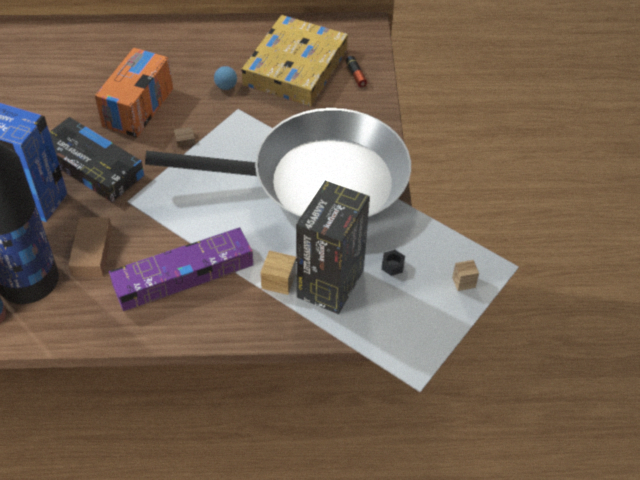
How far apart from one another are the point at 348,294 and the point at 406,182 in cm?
20.7

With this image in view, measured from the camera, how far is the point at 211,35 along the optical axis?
1.696 meters

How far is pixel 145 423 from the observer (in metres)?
2.106

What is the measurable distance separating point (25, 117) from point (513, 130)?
1706 mm

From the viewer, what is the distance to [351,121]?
4.964ft

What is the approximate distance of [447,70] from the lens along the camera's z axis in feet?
9.412

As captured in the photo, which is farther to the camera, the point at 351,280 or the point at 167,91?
the point at 167,91

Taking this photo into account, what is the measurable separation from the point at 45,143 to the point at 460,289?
63.4 centimetres

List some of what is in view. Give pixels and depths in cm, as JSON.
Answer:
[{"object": "pan", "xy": [317, 158], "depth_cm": 149.8}, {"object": "box", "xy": [94, 160], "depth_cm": 145.0}]

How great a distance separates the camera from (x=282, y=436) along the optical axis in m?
2.091

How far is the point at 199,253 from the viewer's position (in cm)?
133.3

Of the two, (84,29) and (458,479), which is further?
(458,479)

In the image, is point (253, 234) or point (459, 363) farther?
point (459, 363)

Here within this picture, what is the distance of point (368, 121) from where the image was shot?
150.3 centimetres

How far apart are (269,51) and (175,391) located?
0.904 meters

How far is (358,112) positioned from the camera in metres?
1.507

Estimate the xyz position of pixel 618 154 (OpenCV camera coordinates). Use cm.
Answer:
(85.0, -24.3, 265.5)

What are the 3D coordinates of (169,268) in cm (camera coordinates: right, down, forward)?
(-21.2, 4.0, 131.6)
